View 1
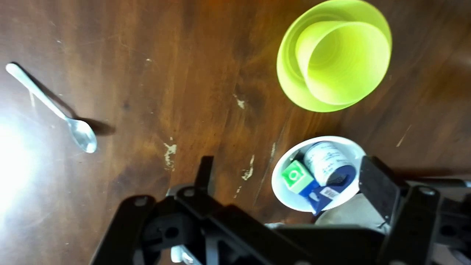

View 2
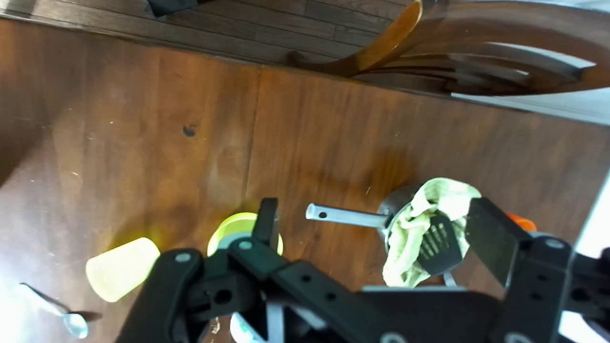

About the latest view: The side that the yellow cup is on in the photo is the left.
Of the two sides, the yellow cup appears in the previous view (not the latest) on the right.
